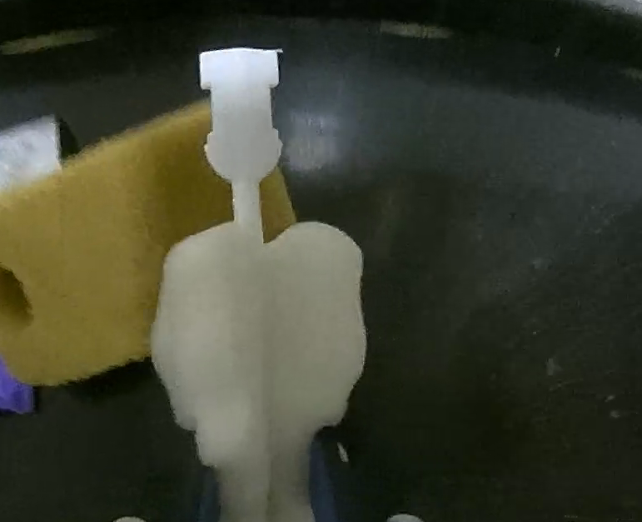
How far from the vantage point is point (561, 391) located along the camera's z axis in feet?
0.55

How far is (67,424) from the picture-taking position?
15.6 cm

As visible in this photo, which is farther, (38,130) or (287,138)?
(287,138)

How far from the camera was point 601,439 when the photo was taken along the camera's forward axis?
0.529 feet

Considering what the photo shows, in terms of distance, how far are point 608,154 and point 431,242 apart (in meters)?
0.11

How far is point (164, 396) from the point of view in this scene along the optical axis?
6.40 inches

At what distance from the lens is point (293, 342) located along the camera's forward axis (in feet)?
0.35

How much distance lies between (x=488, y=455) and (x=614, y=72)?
21.6 cm

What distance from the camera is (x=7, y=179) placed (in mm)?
153

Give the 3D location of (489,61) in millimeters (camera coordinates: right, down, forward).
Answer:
(84, -99, 231)

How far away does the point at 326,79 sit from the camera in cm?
22.0

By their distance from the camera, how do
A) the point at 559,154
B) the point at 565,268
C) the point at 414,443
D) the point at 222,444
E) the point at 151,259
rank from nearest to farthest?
1. the point at 222,444
2. the point at 151,259
3. the point at 414,443
4. the point at 565,268
5. the point at 559,154

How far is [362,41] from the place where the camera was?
23.1cm

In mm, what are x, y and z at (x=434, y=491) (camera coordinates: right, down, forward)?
(39, 74, 153)

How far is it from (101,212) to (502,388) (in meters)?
0.14

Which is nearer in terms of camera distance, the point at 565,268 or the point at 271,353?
the point at 271,353

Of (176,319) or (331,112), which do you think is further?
(331,112)

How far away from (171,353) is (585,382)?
14.9cm

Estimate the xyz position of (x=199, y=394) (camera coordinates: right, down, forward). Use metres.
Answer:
(-0.026, 0.028, 0.103)

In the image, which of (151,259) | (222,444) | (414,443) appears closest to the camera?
(222,444)

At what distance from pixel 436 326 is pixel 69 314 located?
4.77 inches

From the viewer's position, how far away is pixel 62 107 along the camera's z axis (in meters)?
0.21

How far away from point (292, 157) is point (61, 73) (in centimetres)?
13.1
